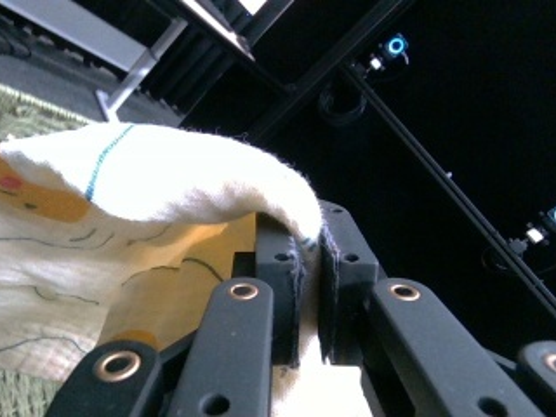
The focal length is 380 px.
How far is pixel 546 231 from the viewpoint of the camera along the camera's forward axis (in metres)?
1.257

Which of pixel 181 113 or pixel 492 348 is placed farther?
pixel 181 113

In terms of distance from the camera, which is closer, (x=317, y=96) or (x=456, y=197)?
(x=456, y=197)

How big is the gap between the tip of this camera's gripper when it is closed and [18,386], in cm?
25.7

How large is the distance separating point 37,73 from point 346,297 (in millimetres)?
2106

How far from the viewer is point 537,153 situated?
4.226 ft

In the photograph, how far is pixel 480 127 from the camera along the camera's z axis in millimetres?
1385

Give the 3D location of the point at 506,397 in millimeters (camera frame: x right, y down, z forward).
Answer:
(30, 25, 50)

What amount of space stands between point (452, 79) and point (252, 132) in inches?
34.58

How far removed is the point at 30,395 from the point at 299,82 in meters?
1.631

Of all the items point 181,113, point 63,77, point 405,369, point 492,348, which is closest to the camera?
point 405,369

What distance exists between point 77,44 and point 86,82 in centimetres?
20.0

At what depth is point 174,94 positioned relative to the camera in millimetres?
2525

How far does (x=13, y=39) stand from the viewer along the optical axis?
5.699 ft

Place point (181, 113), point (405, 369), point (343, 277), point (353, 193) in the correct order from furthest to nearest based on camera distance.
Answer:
point (181, 113)
point (353, 193)
point (343, 277)
point (405, 369)

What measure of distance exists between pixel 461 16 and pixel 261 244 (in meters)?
1.707

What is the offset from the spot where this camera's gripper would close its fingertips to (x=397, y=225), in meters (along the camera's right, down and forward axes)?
(0.460, 0.057, 1.382)

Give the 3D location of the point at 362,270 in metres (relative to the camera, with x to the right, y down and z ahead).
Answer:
(0.017, 0.013, 0.079)

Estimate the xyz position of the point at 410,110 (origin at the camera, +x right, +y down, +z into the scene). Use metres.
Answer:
(0.532, -0.394, 1.525)

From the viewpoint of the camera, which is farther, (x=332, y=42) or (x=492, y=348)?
(x=332, y=42)

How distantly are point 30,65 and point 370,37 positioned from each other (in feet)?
5.110

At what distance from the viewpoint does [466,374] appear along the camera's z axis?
5.3 cm

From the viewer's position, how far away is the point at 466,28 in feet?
4.725

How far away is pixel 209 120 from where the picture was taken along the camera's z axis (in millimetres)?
1835

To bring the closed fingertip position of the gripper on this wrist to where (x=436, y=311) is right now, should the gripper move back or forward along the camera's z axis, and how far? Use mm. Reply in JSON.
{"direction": "back", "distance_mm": 47}

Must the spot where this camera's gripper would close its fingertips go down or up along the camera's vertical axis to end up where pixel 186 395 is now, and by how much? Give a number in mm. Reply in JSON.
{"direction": "down", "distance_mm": 17}

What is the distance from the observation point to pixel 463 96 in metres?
1.428
